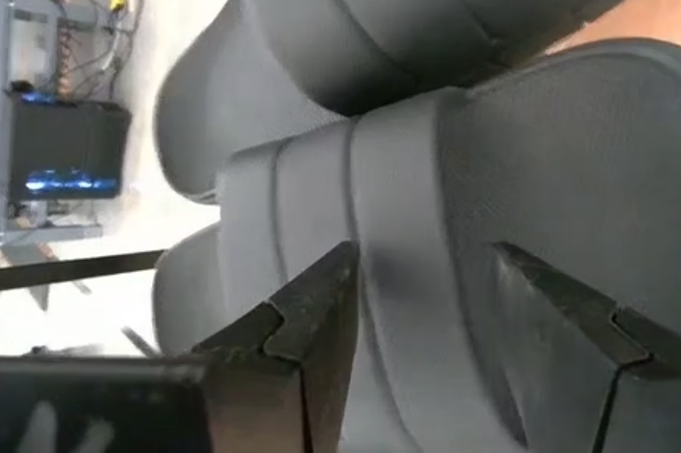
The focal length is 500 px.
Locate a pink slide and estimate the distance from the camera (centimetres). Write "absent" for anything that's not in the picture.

absent

